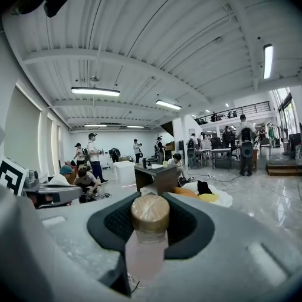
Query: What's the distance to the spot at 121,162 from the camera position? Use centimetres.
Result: 381.9 cm.
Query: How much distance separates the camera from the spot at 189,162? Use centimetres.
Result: 371.1 cm.
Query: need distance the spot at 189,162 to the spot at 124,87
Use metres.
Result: 3.710 m.
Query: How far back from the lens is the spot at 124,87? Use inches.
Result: 83.1 in.
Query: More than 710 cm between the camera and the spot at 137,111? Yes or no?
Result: No.
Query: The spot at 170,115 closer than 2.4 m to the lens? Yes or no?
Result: No.
